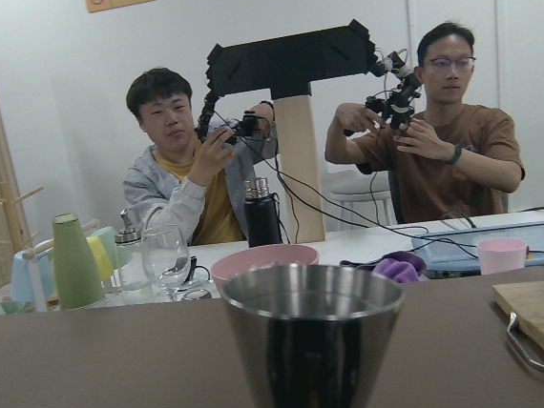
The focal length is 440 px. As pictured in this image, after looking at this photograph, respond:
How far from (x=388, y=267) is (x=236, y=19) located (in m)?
2.039

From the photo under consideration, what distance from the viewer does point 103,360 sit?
49.4 centimetres

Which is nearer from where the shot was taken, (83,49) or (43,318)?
(43,318)

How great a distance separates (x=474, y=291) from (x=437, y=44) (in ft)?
3.598

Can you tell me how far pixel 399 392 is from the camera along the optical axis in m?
0.368

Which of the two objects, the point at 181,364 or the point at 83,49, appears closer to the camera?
the point at 181,364

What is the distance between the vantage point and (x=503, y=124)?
4.639 ft

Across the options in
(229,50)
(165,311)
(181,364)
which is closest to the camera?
(181,364)

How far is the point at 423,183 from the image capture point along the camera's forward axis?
152.9 cm

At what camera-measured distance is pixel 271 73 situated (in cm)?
114.0

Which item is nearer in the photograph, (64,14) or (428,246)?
(428,246)

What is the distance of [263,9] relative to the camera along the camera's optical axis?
2.362 meters

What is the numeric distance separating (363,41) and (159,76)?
557 millimetres

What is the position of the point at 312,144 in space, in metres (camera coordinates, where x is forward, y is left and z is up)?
(1.163, -0.106, 0.156)

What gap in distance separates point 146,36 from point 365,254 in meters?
1.976

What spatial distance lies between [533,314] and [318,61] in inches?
33.05

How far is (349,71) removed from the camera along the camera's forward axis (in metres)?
1.116

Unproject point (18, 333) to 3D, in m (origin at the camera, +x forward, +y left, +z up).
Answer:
(0.605, 0.348, -0.178)

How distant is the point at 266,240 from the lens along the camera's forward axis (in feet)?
3.037

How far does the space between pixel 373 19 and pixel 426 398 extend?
228.2cm

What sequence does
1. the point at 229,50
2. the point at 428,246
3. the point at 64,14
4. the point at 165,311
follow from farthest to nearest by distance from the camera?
1. the point at 64,14
2. the point at 229,50
3. the point at 428,246
4. the point at 165,311

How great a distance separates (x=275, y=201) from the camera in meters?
0.933

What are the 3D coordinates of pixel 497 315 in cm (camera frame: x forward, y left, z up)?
(47.0, -23.9, -11.8)
